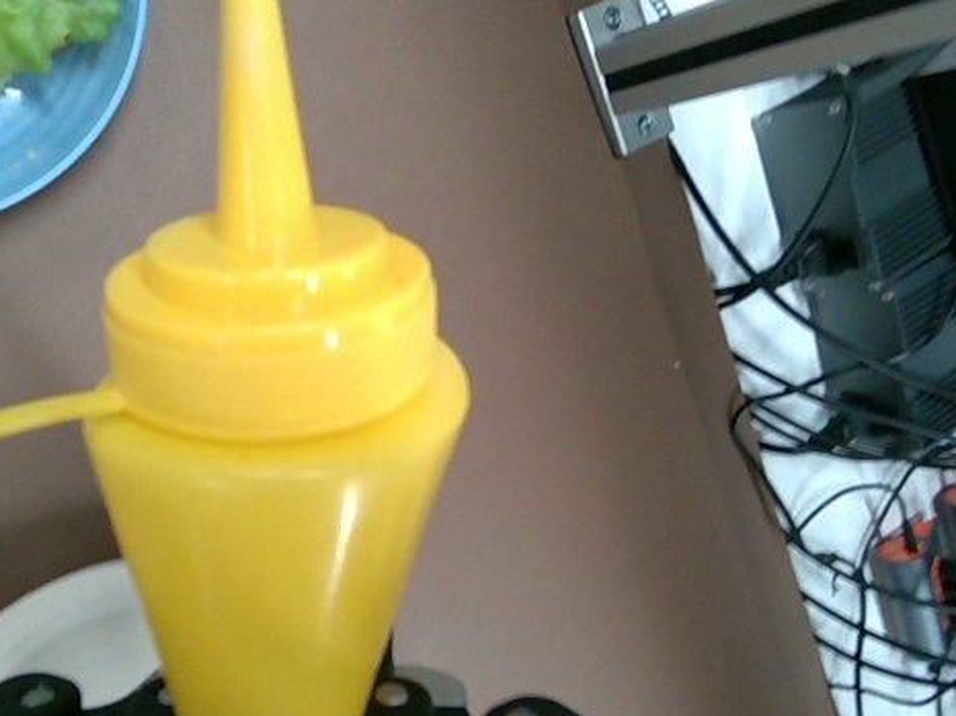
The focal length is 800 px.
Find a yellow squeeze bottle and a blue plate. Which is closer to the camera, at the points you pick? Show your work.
Yellow squeeze bottle: at (269, 458), depth ≈ 7.8 cm
Blue plate: at (9, 140), depth ≈ 30.5 cm
Comparison: 7.8 < 30.5
Answer: yellow squeeze bottle
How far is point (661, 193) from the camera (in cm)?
45.3
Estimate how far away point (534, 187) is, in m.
0.417
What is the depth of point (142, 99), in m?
0.332
